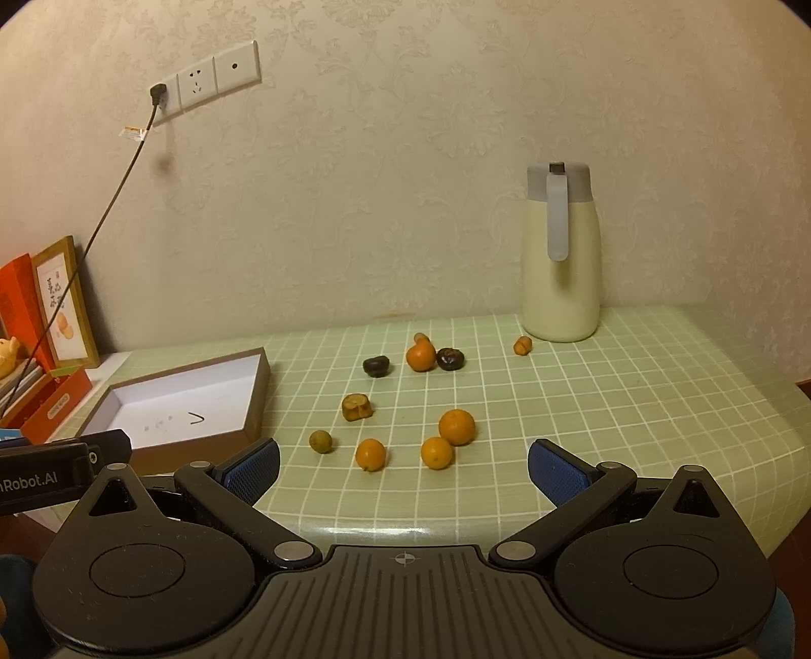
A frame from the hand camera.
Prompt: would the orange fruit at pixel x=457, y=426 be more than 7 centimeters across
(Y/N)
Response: N

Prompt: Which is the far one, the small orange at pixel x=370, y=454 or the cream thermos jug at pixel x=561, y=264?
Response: the cream thermos jug

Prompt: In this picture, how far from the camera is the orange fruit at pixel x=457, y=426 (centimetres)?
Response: 38.3 centimeters

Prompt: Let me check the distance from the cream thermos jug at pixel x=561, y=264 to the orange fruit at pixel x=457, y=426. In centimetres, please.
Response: 27.1 centimeters

